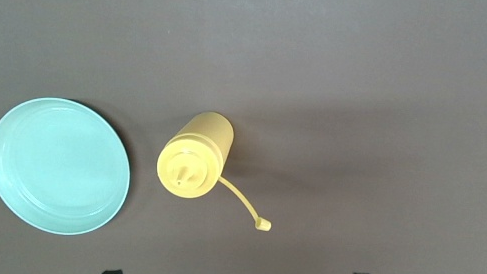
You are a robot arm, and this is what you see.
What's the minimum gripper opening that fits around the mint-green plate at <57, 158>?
Probably around 20 centimetres.
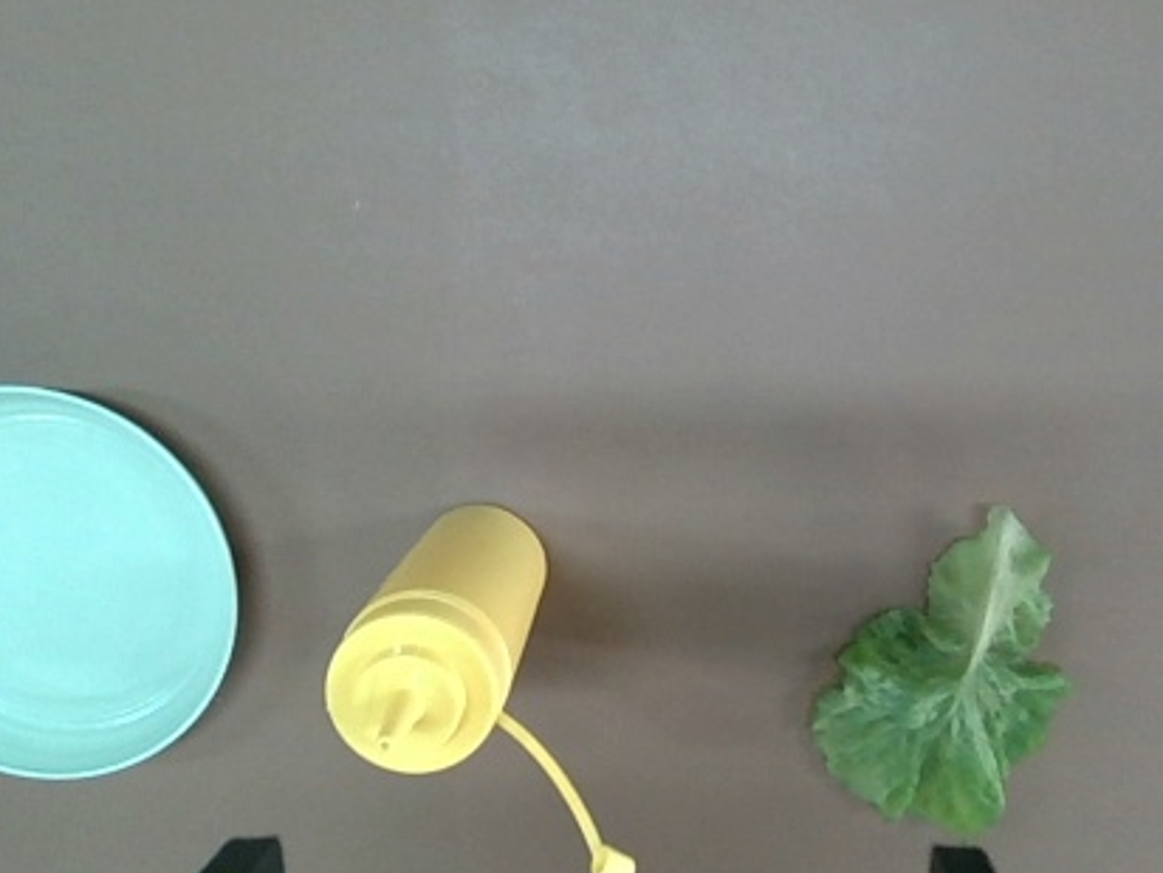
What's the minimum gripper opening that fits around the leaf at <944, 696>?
Probably around 11 centimetres.
